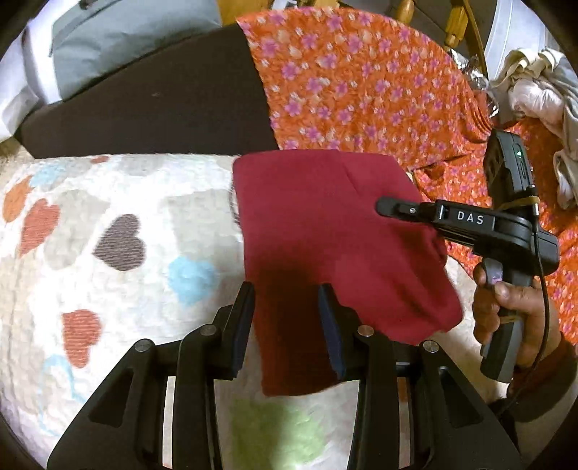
How far would I have to move to get from the spot at (159, 131) to the spot at (302, 74) in a straight line? (Unit: inches)
11 inches
From the spot at (177, 129), how far is the spot at (364, 411)? (Unit: inches)
17 inches
Tell me how far into the scene the spot at (302, 74) sits, measured from the camera. (Unit: inches)
13 inches
How far away from the viewer does the spot at (177, 129) sit? (Unit: inches)
13 inches
What's the depth of the spot at (166, 261) in this frame? (Unit: inches)
8 inches
